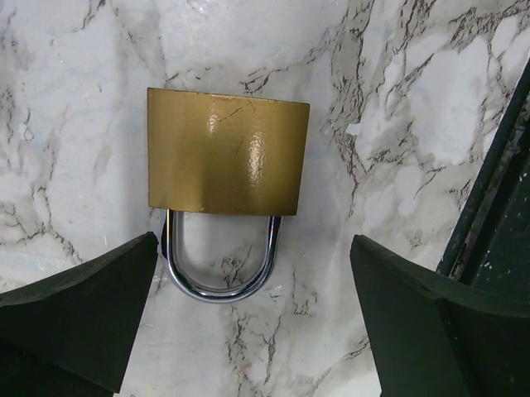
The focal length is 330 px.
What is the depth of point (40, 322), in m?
0.074
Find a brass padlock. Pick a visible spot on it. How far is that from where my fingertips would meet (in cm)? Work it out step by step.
Where the fingertips would meet: pixel (253, 243), depth: about 14.9 cm
Brass padlock: pixel (227, 153), depth: about 13.3 cm
Ahead = object depth - fingertip depth = 13.3 - 14.9 = -1.6 cm
Right of the fingertips: about -1.0 cm
Down from the fingertips: about -3.9 cm
Total distance = sqrt(ahead^2 + right^2 + down^2) = sqrt((-1.6)^2 + (-1.0)^2 + (-3.9)^2) = 4.3 cm
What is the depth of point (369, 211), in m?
0.167
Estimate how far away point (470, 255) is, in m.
0.186
